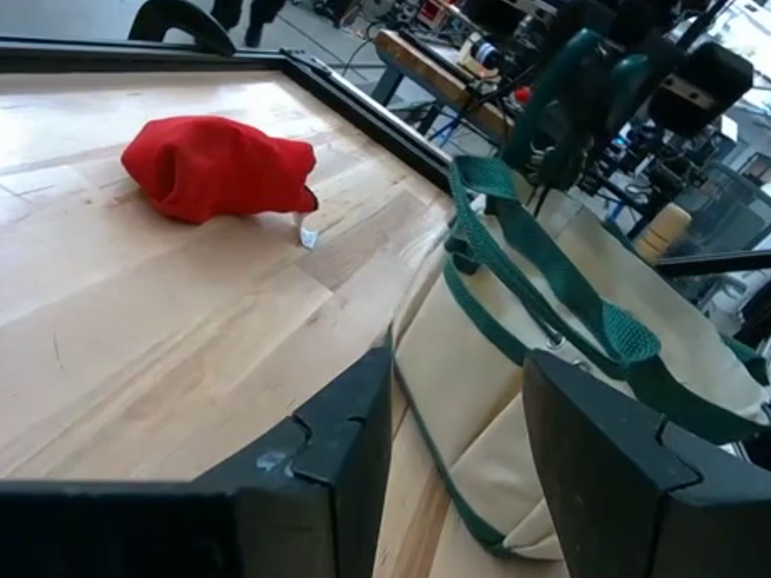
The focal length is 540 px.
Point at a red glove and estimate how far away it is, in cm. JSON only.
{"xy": [218, 164], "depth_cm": 35.3}
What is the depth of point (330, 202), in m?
0.51
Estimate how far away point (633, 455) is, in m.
0.07
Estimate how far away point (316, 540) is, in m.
0.05
